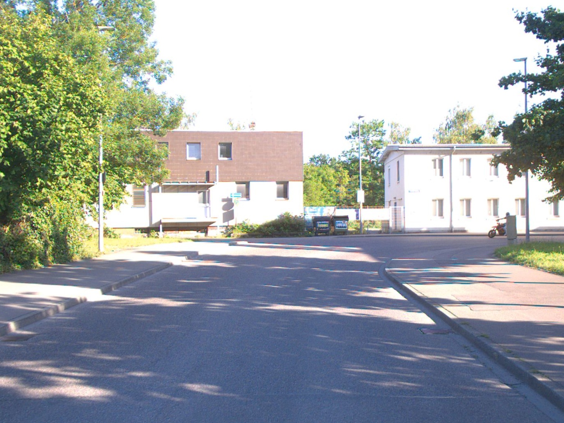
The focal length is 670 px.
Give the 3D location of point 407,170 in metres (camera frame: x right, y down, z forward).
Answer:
(9.84, -3.05, 51.82)

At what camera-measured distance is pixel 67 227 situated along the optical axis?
75.8 ft

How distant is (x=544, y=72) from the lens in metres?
13.1

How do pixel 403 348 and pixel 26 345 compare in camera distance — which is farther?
pixel 26 345

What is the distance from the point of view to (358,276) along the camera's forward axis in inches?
680

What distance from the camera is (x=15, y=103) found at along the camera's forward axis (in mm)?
19661

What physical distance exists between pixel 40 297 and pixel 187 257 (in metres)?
12.0

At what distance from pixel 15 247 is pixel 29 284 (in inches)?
191

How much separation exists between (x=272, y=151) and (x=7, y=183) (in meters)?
32.7

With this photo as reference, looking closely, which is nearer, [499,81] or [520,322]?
[520,322]

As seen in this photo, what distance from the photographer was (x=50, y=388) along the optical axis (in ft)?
20.9

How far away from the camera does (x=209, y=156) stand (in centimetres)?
5004

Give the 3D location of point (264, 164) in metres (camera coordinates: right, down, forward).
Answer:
(-1.32, -3.37, 50.49)

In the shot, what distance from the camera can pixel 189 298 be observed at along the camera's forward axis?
1288cm

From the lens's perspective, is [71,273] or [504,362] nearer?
[504,362]

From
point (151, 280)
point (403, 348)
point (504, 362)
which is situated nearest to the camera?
point (504, 362)

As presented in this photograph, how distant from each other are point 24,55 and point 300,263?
992 centimetres

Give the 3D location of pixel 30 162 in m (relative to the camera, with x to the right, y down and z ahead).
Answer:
(-6.83, -1.27, 18.58)

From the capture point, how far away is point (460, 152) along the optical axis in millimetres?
51803

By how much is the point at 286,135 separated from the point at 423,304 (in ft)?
130

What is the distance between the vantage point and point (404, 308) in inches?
441

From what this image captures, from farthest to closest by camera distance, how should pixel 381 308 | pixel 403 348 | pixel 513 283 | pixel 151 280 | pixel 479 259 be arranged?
pixel 479 259 > pixel 151 280 > pixel 513 283 > pixel 381 308 > pixel 403 348

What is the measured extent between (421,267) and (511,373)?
11.7 meters
